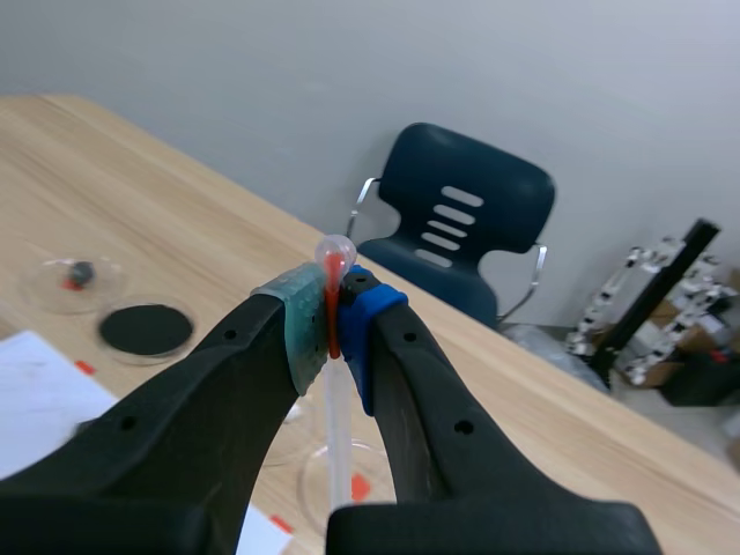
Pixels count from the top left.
point 157,68 distance from lens: 42.3 inches
point 265,269 to point 567,375 straight line: 16.8 inches
point 63,100 z-depth: 30.9 inches
estimated depth of point 540,31: 45.0 inches
point 265,269 z distance from camera: 23.0 inches
camera depth of point 567,375: 24.0 inches
measured distance point 63,100 to point 548,125: 46.5 inches
